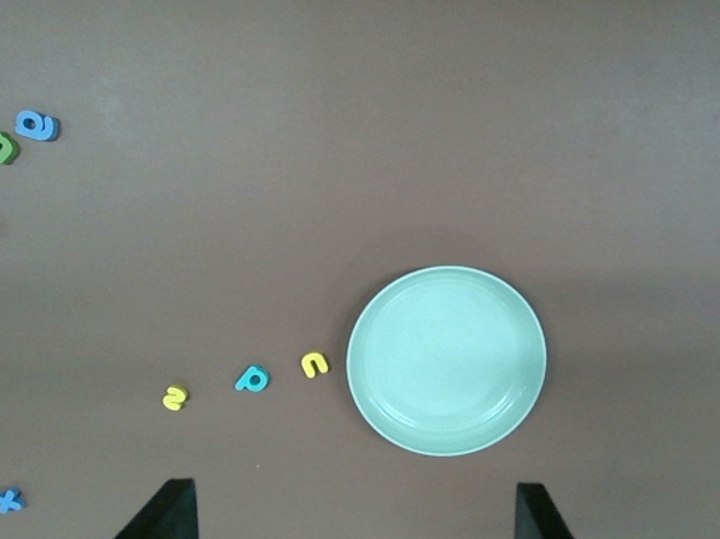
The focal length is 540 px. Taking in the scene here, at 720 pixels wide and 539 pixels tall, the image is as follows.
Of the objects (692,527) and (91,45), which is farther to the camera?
(692,527)

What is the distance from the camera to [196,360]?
56.4cm

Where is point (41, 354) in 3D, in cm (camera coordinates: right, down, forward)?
(-32.6, 8.8, 57.1)

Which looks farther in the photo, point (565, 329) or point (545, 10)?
point (565, 329)

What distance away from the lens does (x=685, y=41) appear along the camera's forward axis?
19.32 inches

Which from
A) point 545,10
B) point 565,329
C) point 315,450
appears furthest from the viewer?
point 315,450

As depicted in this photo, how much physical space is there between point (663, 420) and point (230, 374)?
46.2 centimetres

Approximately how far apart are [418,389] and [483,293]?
12.2 cm

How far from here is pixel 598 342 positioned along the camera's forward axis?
0.540 m

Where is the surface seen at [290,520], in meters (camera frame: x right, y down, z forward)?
(-0.077, 0.278, 0.591)

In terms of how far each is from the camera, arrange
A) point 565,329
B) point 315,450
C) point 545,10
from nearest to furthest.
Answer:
1. point 545,10
2. point 565,329
3. point 315,450

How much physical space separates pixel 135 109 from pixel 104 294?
18.3cm

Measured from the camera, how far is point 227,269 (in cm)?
54.7

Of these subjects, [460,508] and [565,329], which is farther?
[460,508]

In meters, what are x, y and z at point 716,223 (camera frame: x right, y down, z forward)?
(0.354, -0.046, 0.515)

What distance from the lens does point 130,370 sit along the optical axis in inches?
22.42

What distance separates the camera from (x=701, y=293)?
0.527m

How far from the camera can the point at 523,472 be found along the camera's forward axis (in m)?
0.568

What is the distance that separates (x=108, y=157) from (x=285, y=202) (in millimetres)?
171

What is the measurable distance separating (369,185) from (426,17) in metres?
0.160

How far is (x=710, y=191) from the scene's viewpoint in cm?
51.0

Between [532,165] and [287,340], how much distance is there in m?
0.298

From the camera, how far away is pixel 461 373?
550mm
